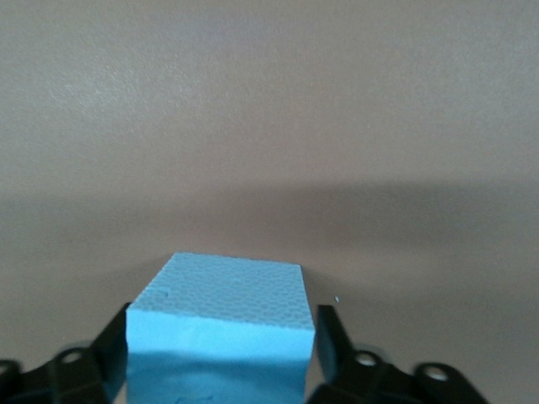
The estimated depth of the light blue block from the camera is 0.110m.
